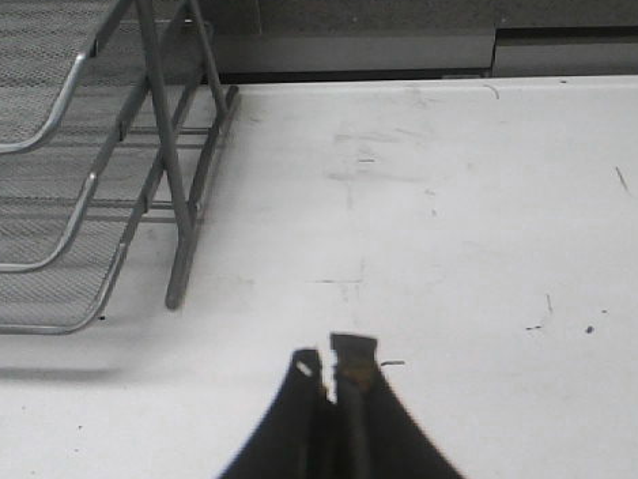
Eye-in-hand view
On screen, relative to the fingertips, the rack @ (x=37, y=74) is higher.
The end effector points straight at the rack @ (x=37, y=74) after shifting 17 cm left and 1 cm up.
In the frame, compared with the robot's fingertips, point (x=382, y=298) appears higher.
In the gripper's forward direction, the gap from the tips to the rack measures 29 cm.
